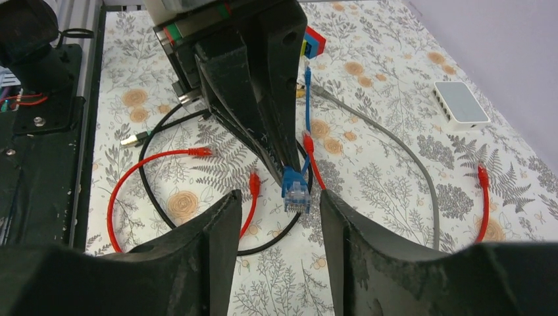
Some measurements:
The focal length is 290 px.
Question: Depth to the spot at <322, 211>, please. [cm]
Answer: Looks like 14.0 cm.

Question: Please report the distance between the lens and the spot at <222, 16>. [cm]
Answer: Depth: 12.3 cm.

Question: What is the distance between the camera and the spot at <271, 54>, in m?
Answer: Roughly 0.139 m.

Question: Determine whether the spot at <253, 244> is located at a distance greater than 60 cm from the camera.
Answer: nope

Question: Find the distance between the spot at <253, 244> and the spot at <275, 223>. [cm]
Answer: That's roughly 3.9 cm.

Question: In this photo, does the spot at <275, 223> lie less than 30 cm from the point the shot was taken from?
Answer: nope

